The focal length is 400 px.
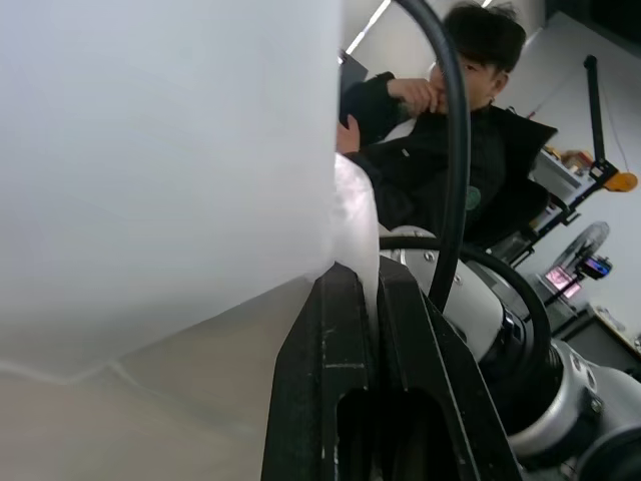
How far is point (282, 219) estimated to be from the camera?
0.254 ft

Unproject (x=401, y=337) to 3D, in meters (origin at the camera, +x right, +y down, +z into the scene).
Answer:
(0.013, 0.015, 0.065)

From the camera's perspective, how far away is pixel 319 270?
0.080 metres

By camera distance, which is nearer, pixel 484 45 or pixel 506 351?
pixel 506 351

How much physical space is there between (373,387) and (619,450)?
21.4cm

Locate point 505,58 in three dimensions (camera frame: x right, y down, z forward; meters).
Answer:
(0.416, -0.423, 0.893)

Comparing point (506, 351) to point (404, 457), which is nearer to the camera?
point (404, 457)

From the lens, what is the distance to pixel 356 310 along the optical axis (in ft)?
0.235

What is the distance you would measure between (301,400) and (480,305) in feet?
0.550

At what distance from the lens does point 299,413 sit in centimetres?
5.8

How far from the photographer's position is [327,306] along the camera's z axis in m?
0.074

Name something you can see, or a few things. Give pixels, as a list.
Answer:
- person (470, 119)
- bag (159, 151)

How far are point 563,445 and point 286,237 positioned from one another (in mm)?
204

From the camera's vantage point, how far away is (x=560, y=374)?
21.3 centimetres

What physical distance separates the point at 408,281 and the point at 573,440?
0.621 ft

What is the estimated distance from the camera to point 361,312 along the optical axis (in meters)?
0.072

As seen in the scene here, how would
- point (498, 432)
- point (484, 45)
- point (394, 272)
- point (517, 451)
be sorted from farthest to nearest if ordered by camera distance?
point (484, 45) → point (517, 451) → point (394, 272) → point (498, 432)

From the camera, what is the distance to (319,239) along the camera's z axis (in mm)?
80
